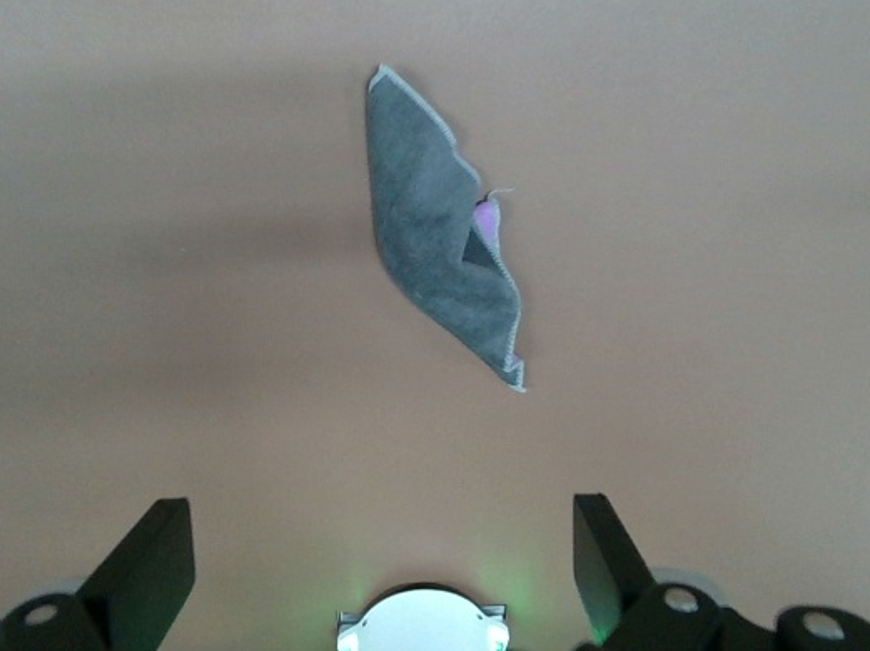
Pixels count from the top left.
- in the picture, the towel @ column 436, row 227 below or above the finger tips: above
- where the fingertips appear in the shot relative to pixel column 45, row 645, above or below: above
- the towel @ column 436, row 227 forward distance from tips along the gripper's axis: 36.2 cm
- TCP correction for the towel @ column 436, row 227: 2.1 cm to the right, 5.0 cm up
